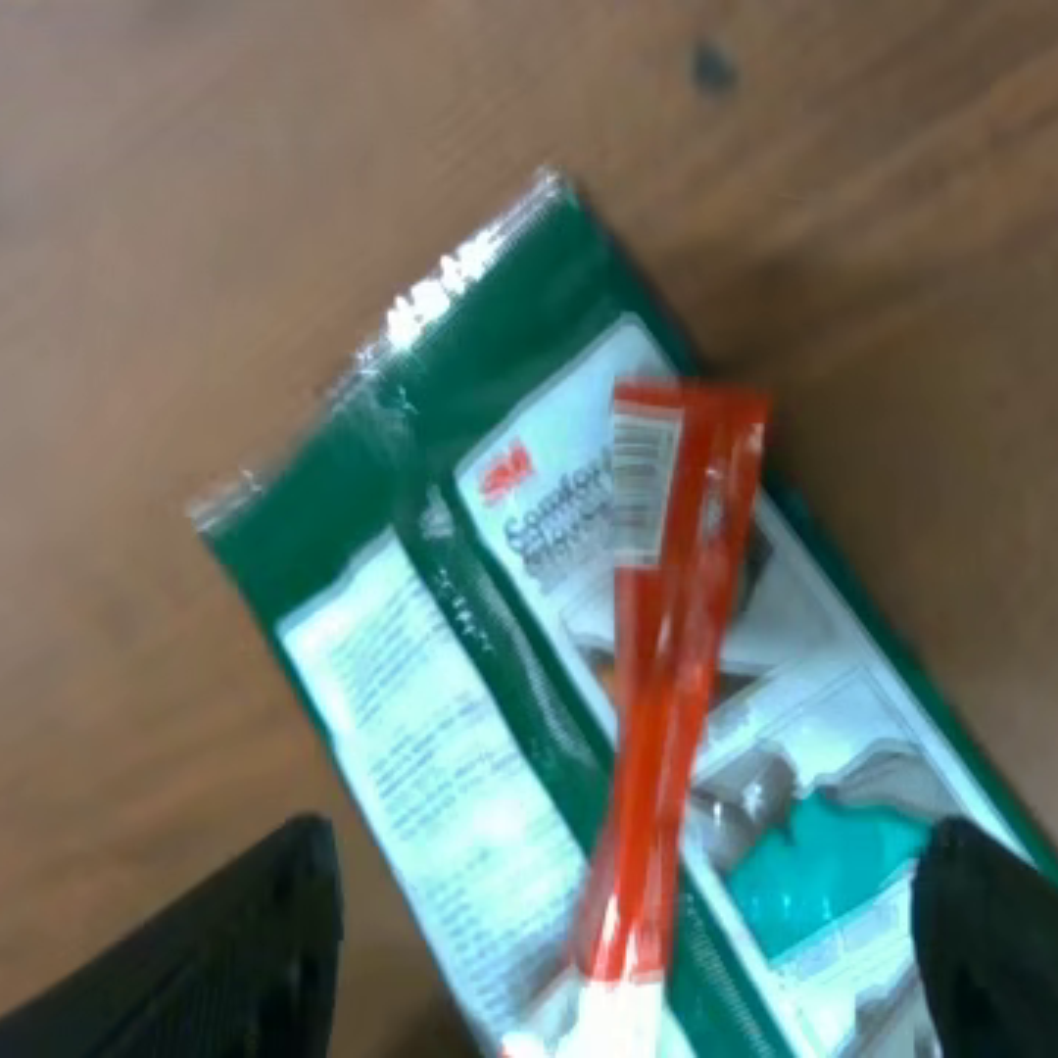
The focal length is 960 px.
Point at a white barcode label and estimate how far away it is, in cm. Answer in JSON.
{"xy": [645, 451], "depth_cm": 21.3}
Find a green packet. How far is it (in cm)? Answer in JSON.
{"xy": [409, 542], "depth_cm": 24.2}
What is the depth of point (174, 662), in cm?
28.6
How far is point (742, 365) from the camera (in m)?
0.219
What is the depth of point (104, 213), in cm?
32.3
